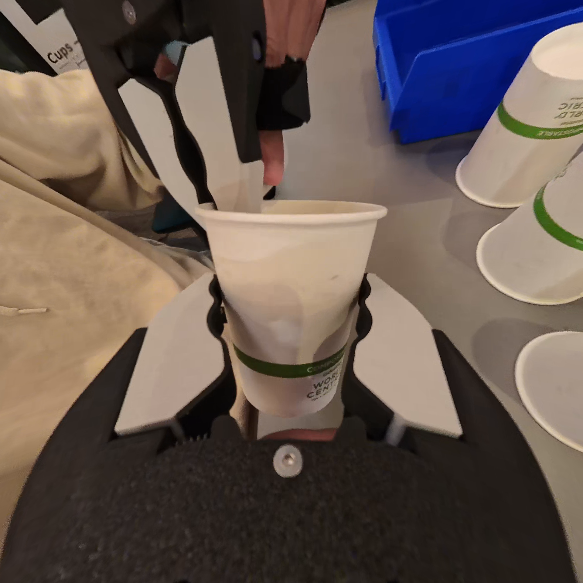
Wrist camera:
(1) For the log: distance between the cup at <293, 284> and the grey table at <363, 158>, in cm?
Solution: 30.4 cm
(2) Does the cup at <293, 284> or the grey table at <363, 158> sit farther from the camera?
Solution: the grey table
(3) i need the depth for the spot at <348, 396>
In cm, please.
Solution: 7.5 cm
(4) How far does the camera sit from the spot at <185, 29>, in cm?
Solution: 8.9 cm
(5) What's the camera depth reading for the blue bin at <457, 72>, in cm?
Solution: 23.4 cm
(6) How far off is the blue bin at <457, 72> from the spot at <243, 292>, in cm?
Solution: 30.5 cm
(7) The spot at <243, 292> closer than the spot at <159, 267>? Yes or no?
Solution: yes
